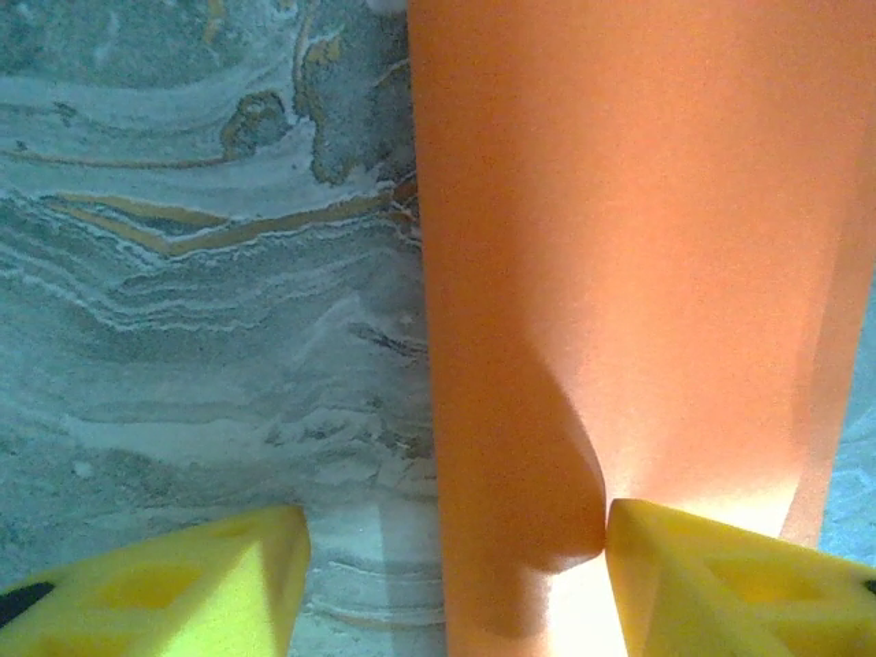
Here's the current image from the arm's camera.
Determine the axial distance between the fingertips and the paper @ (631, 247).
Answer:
The paper @ (631, 247): 0.7 inches.
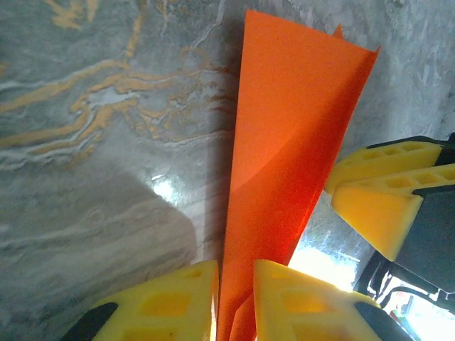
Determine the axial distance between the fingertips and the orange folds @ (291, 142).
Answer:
The orange folds @ (291, 142): 1.5 inches.
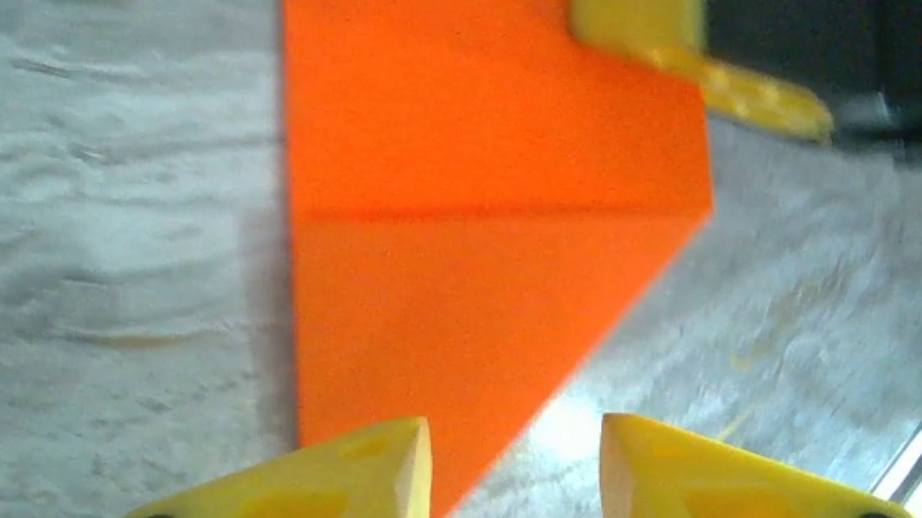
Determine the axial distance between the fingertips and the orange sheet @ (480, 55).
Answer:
The orange sheet @ (480, 55): 3.6 inches.
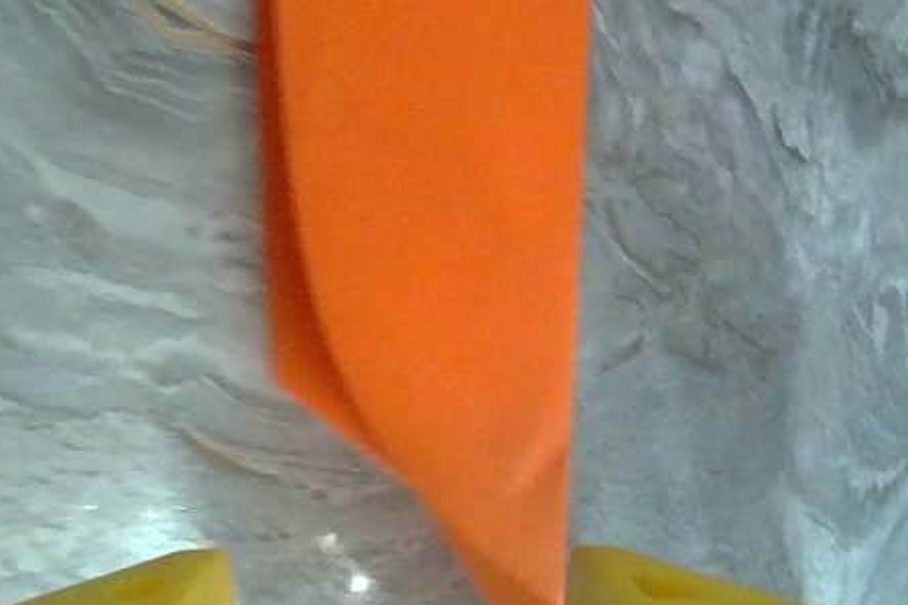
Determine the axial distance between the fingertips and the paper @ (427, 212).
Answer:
The paper @ (427, 212): 3.8 inches.
